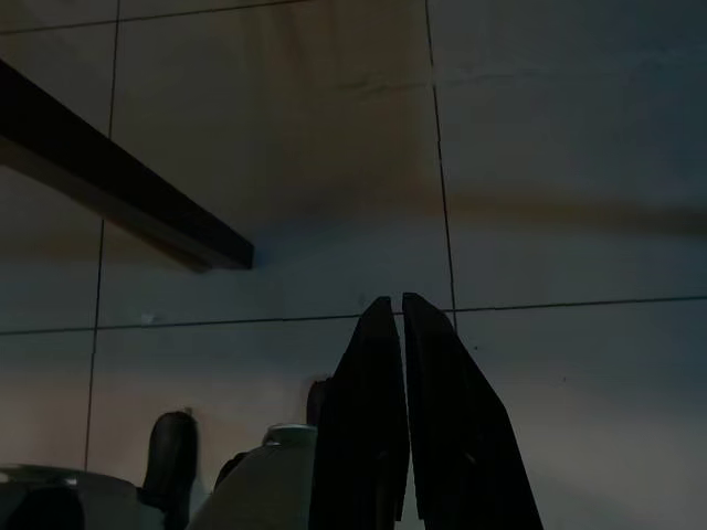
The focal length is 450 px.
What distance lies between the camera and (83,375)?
706 mm

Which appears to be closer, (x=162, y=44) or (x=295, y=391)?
(x=295, y=391)

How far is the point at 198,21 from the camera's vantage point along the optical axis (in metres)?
0.846

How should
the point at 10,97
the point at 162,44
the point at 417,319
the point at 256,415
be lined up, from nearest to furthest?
the point at 417,319 → the point at 10,97 → the point at 256,415 → the point at 162,44

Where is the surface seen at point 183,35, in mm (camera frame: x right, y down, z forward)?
(-328, -428, 843)

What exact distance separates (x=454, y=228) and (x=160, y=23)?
27.01 inches

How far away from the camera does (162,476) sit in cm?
62.7

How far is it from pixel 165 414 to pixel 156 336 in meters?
0.123

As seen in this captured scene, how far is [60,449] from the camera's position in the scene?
0.686 metres

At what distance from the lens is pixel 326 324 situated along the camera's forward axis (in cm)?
68.8

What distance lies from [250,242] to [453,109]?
1.339 ft

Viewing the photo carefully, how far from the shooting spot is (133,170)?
0.400 meters

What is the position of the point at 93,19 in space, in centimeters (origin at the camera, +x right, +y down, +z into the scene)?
(-51.3, -47.0, 86.1)

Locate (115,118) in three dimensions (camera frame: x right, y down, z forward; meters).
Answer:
(-0.446, -0.261, 0.818)

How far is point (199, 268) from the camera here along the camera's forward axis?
0.719m

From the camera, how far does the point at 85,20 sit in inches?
33.94

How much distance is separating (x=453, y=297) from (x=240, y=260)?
329 millimetres

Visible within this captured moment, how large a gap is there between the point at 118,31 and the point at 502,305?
0.872 meters

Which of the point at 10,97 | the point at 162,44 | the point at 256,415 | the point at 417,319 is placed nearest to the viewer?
the point at 417,319

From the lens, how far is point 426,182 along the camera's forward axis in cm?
72.5

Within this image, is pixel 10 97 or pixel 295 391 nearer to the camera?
pixel 10 97

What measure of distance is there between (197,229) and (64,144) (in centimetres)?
21.4

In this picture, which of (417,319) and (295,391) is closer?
(417,319)
